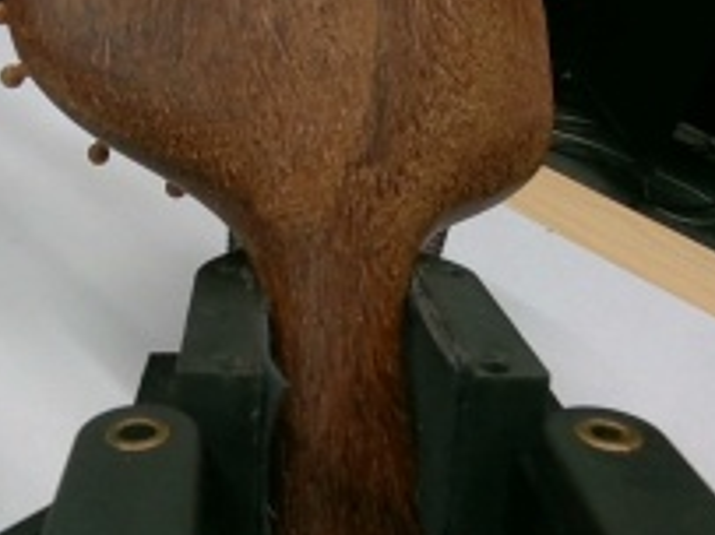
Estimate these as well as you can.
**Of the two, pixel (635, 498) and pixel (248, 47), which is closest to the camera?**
pixel (635, 498)

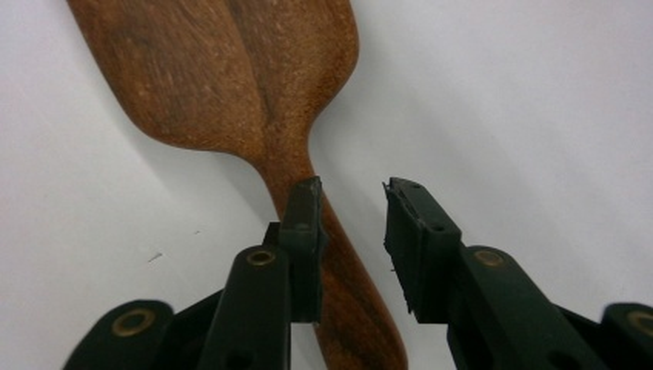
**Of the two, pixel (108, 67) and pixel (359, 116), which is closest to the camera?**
pixel (108, 67)

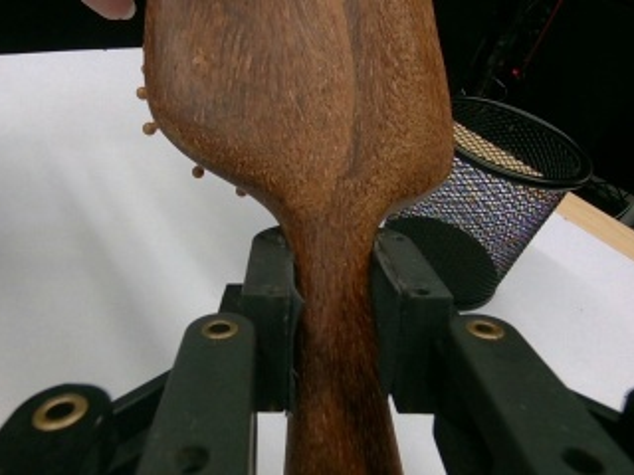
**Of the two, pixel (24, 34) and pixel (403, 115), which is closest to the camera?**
pixel (403, 115)

